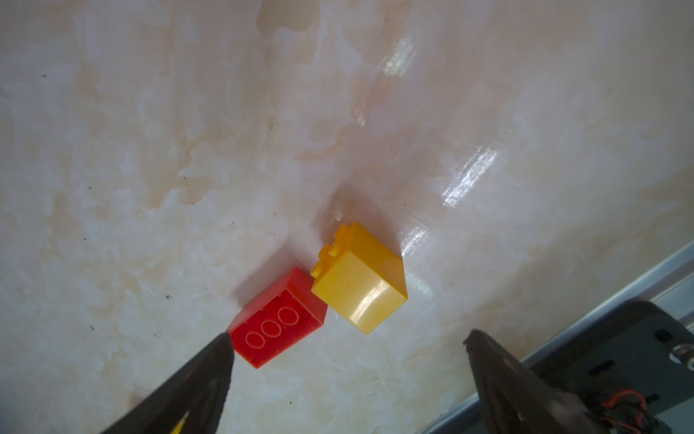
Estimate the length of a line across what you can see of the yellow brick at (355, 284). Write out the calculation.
Real size ≈ 4.3 cm
Opposite edges: (335, 310), (386, 247)
Size in the image = √((386 − 335)² + (310 − 247)²) = 81 px
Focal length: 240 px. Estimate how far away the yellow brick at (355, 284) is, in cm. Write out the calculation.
Depth = focal length × real size ÷ size in the image = 240 × 4.3 ÷ 81 = 12.7 cm
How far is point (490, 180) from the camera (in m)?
0.13
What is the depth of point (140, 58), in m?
0.13
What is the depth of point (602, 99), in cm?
10.9
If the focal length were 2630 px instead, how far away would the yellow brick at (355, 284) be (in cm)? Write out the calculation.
Depth = focal length × real size ÷ size in the image = 2630 × 4.3 ÷ 81 = 139.6 cm
